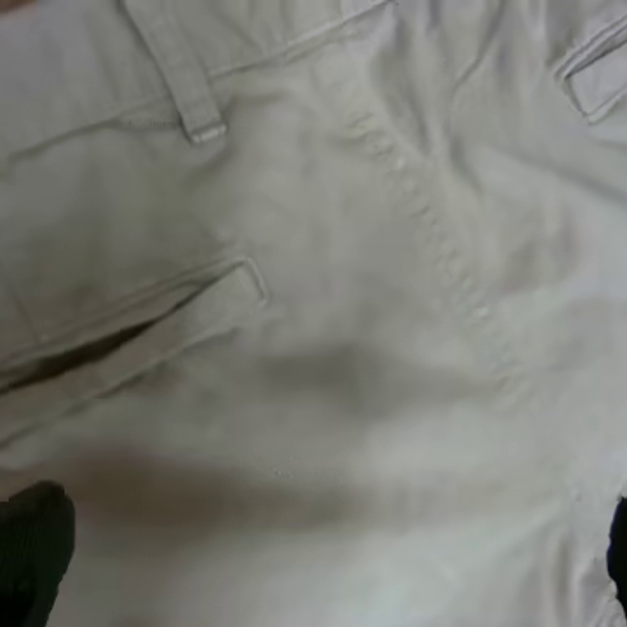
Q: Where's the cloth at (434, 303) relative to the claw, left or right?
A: right
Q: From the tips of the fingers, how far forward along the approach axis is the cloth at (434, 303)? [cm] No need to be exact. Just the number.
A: 13
